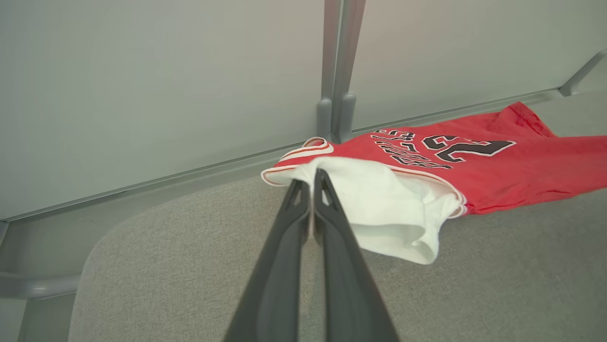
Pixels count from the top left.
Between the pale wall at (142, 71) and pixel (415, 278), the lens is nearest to pixel (415, 278).
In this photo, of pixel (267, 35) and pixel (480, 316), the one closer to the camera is pixel (480, 316).
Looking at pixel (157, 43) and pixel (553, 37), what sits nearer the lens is pixel (157, 43).
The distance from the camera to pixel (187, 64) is 0.421 m.
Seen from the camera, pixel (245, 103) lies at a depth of 0.525 m.
